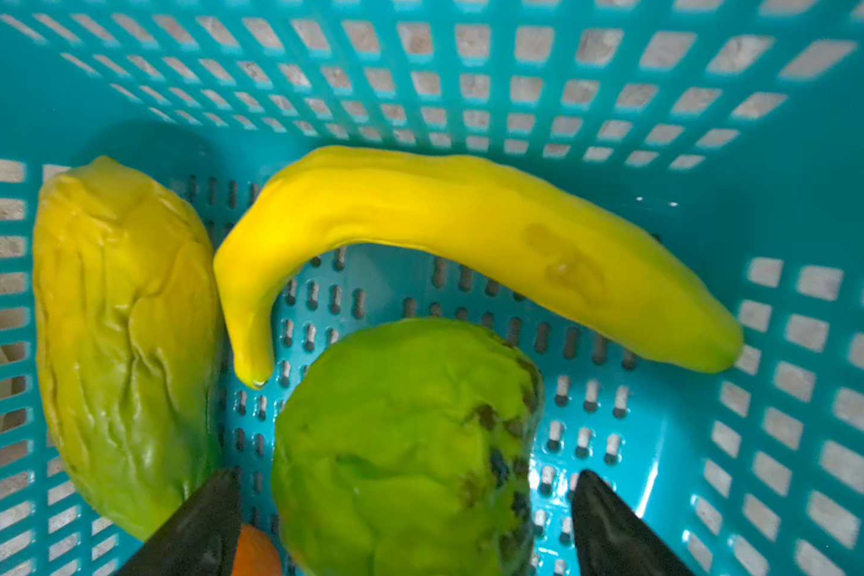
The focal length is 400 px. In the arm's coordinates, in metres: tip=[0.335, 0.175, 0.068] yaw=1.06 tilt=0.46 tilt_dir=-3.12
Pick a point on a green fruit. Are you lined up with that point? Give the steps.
Green fruit: at (406, 422)
Going straight down, the gripper lands at: (407, 485)
Offset right in the image ≈ 0.001 m
Offset up in the image ≈ 0.017 m
Image right, in the arm's axes = (cos(yaw), sin(yaw)) = (cos(1.06), sin(1.06)) = (0.489, 0.872)
Image up, in the arm's axes = (-sin(yaw), cos(yaw)) = (-0.872, 0.489)
Move = offset right · image right + offset up · image up = 0.001 · (0.489, 0.872) + 0.017 · (-0.872, 0.489) = (-0.014, 0.009) m
Goal = tip + move = (0.335, 0.175) + (-0.014, 0.009) = (0.321, 0.184) m
Distance to move = √((-0.014)² + 0.009²) = 0.017 m
Lined up (within 0.02 m)? 0.017 < 0.02, so yes
